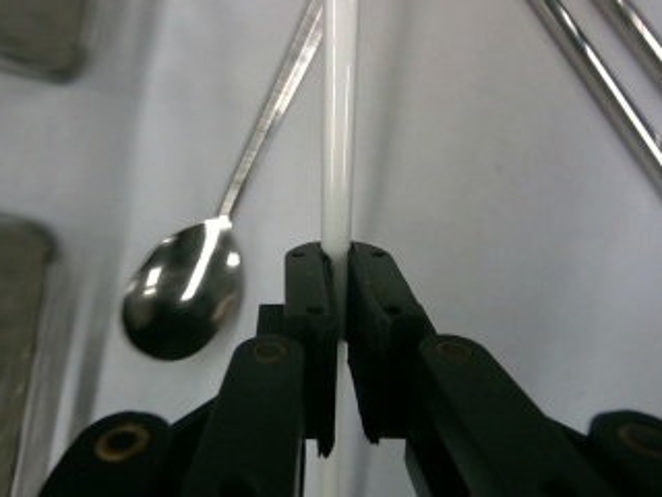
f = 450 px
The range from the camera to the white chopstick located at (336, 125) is 8 centimetres.
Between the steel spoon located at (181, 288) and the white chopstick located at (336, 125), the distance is 9 centimetres.
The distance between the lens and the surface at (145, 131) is 16 centimetres.
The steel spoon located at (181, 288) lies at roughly 15 centimetres from the camera.
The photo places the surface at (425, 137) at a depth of 16 centimetres.
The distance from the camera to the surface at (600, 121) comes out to 17 centimetres.
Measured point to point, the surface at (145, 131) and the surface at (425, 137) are 10 centimetres apart.
